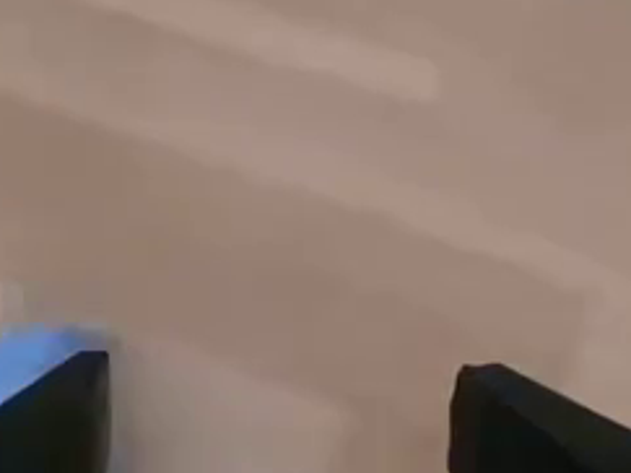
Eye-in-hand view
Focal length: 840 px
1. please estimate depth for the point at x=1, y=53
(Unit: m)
0.234
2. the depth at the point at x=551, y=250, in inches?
8.8
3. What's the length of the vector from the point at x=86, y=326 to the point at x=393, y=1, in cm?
12.1
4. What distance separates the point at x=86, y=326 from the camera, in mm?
219
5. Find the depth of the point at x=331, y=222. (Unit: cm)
22.4
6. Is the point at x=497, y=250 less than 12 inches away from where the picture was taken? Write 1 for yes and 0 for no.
1
